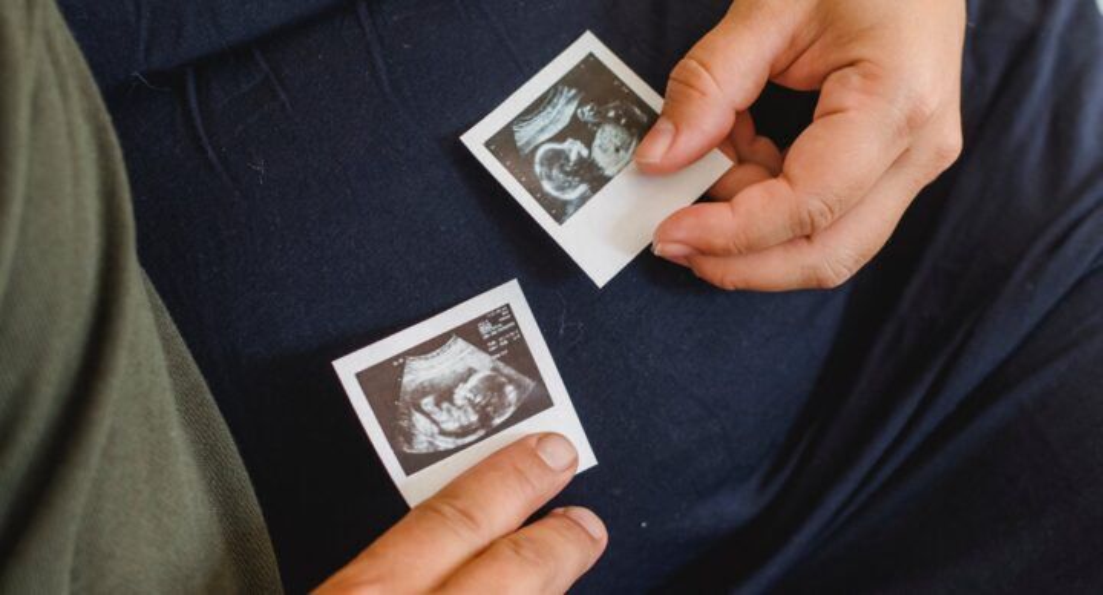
### From this vantage point, how far off is point (435, 425)?
A. 652 mm
B. 306 mm
B.

### What depth does the camera see the ultrasound photo @ (455, 390) at?
A. 173 mm
B. 308 mm
B.

### Tell me the distance between the camera and point (622, 394).
A. 305 mm
B. 161 mm
A.

### i need the depth for point (252, 221)
A. 69 mm
B. 33 mm
C. 301 mm
D. 144 mm
C.

### please estimate depth for point (693, 160)
A. 1071 mm
B. 314 mm
C. 580 mm
D. 170 mm
B.

### Measure point (435, 425) to the ultrasound photo @ (455, 390), straight line. (in millimeters)
10 mm

